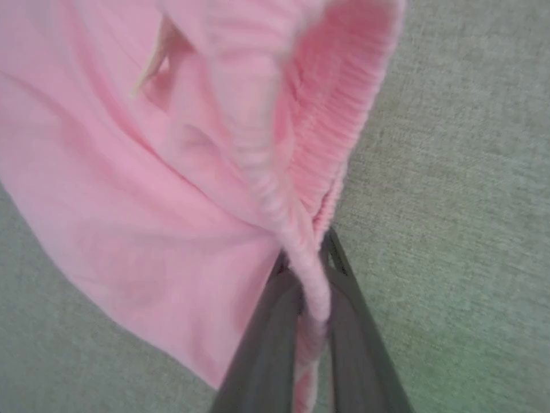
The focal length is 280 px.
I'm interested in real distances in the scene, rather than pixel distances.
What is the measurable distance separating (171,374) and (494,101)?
16.3 centimetres

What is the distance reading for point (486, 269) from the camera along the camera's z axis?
82 millimetres

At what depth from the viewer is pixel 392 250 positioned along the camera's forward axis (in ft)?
0.298

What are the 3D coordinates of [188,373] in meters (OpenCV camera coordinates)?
(-0.036, 0.070, 0.122)

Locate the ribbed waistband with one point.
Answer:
(336,114)

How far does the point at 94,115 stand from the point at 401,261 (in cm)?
14.3

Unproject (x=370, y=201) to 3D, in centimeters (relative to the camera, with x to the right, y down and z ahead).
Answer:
(3.3, -0.2, 9.4)

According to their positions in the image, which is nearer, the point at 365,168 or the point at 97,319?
the point at 365,168

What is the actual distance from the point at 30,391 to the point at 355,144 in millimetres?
208

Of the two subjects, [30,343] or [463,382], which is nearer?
[463,382]

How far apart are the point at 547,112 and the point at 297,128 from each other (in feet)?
0.270

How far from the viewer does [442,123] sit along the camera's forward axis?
89 mm

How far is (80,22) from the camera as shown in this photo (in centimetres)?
13.5

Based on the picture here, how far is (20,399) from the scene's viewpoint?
6.24 inches

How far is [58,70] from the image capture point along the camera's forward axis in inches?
5.55

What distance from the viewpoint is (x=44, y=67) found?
0.144 metres

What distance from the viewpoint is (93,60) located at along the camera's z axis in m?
0.133
